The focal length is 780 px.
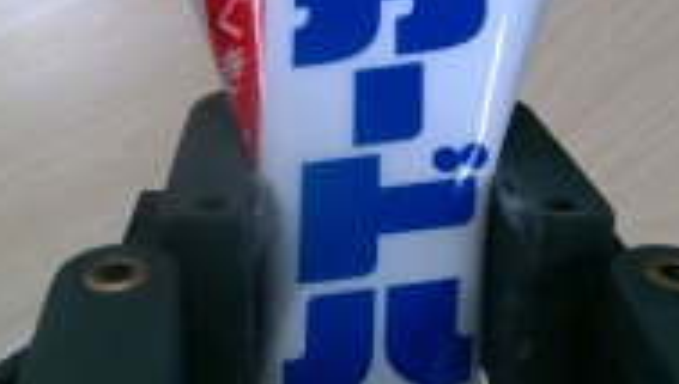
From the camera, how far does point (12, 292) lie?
0.290m

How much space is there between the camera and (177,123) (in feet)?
1.143

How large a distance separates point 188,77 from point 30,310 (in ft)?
0.433

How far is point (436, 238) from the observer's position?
8.8 centimetres

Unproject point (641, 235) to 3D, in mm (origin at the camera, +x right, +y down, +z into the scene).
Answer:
(132, 18, 357)

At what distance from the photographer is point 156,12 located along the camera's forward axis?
386 mm

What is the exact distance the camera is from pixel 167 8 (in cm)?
38.8

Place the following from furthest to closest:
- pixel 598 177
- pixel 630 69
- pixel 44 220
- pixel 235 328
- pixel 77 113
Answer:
pixel 630 69, pixel 598 177, pixel 77 113, pixel 44 220, pixel 235 328

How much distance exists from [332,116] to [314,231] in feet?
0.042

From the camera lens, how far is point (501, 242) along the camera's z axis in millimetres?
86

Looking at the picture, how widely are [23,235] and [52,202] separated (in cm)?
1.8

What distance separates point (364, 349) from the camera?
0.090 meters

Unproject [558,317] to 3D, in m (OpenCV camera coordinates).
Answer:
(0.022, 0.013, 0.083)

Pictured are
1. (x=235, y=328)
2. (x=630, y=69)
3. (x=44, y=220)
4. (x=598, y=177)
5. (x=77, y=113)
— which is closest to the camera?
(x=235, y=328)

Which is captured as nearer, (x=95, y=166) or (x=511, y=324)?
(x=511, y=324)

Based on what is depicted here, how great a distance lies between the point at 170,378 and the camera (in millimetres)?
60

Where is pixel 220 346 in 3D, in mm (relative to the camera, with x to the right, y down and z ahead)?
(-12, 15, 80)

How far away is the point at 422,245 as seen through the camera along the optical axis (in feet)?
0.288

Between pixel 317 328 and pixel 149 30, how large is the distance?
0.318 metres

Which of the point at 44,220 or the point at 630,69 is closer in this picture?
the point at 44,220

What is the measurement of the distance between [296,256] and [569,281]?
0.093ft

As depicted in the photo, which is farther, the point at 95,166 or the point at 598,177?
the point at 598,177
